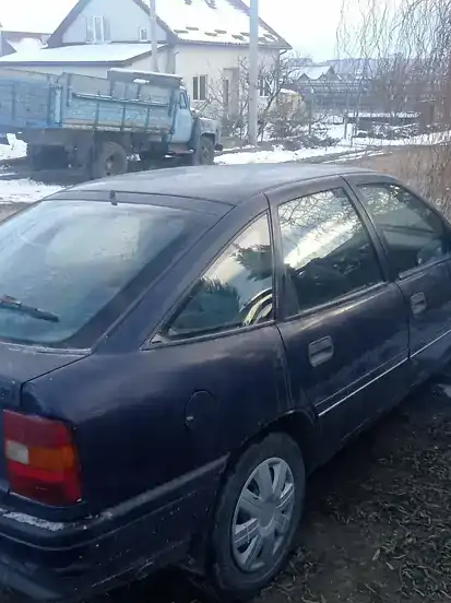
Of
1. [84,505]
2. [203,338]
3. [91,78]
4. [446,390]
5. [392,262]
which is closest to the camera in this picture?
[84,505]

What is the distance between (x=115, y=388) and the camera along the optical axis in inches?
85.4

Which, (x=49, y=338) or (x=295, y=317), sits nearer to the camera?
(x=49, y=338)

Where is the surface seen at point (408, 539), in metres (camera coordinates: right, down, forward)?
(0.78, 1.01, 3.09)

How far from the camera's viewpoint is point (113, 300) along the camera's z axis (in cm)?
244

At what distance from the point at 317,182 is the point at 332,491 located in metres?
1.45

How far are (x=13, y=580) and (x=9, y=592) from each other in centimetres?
67

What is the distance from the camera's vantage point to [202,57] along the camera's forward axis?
1346 inches

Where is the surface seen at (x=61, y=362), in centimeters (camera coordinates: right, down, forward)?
(-49, 18, 217)

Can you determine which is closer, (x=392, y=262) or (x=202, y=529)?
(x=202, y=529)

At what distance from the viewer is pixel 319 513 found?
10.8ft

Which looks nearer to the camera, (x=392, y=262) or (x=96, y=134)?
(x=392, y=262)

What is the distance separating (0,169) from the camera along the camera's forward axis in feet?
58.4

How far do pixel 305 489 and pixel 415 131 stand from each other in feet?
16.0

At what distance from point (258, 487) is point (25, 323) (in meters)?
1.06

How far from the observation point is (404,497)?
11.2ft

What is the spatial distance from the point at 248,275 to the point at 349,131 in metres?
29.3

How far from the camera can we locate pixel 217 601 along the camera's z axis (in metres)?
2.66

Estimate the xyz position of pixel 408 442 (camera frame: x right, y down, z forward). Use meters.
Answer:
(0.98, 0.76, 3.92)

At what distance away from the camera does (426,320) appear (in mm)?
3836

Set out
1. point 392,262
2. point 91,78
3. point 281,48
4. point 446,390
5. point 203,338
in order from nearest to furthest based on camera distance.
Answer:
point 203,338 → point 392,262 → point 446,390 → point 91,78 → point 281,48

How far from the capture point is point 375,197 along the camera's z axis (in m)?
3.74

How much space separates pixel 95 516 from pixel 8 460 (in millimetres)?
311
